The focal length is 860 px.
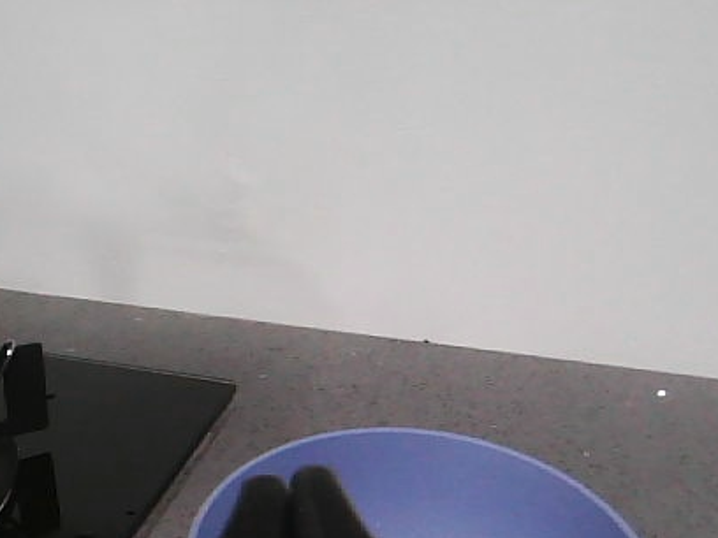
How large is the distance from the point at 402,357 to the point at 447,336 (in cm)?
3.9

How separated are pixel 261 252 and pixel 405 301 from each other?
10.6 cm

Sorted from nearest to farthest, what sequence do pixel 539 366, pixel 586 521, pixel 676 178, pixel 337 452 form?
pixel 586 521, pixel 337 452, pixel 676 178, pixel 539 366

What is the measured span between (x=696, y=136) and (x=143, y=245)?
36.6 cm

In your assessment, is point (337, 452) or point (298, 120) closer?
point (337, 452)

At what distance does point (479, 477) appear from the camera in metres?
0.340

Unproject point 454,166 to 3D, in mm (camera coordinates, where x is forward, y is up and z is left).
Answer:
(548, 64, -60)

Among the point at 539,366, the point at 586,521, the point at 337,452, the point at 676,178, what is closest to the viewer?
the point at 586,521

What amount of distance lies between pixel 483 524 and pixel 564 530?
0.036m

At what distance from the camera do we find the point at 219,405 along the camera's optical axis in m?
0.495

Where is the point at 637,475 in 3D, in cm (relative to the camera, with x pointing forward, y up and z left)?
(45.7, -10.7, -14.4)

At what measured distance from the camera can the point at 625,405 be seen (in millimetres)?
524

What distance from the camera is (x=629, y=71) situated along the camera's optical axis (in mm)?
510

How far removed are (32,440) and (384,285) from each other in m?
0.250

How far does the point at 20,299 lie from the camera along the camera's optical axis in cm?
63.0

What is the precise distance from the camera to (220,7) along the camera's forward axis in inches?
21.45

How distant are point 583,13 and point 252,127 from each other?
0.692 feet

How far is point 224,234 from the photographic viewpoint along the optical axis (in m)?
0.599

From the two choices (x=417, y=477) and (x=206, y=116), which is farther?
(x=206, y=116)

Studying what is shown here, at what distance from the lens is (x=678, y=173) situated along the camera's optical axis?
0.523 m

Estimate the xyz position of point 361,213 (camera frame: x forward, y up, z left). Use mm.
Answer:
(573, 37, -2)

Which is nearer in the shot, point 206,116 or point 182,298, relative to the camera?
point 206,116

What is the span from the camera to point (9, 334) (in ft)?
1.889
